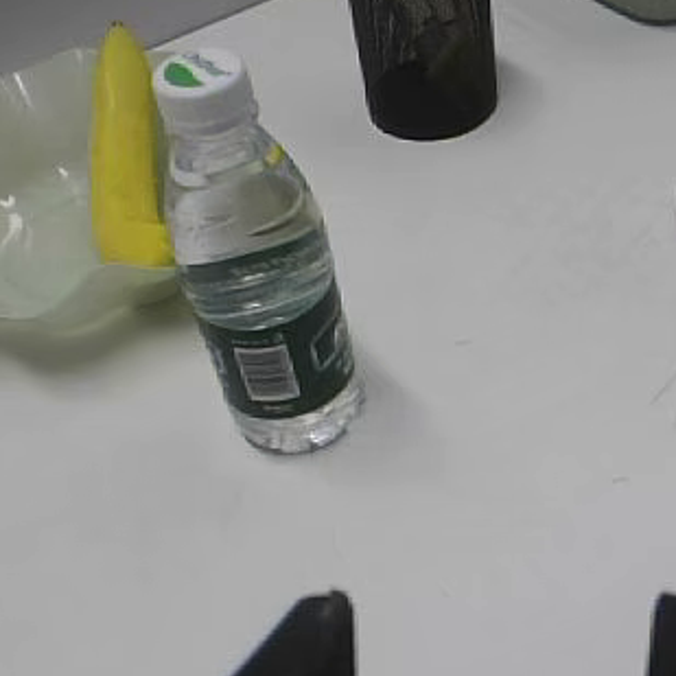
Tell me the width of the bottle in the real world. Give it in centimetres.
5.5 cm
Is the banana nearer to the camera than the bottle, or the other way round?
The bottle
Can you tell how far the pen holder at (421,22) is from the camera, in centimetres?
56.9 cm
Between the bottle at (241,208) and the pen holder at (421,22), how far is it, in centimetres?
23.5 cm
